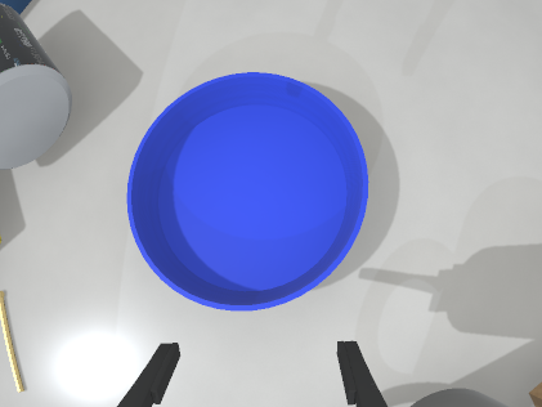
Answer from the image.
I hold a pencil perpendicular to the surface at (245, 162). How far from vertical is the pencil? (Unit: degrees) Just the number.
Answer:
0
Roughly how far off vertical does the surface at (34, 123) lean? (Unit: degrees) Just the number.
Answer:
0
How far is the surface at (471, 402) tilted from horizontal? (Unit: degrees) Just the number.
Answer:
88
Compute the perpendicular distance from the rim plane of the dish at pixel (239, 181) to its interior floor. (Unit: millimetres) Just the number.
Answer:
20
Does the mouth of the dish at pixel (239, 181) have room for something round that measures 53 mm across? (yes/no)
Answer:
Yes
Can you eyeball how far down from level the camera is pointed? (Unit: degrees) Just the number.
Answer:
75
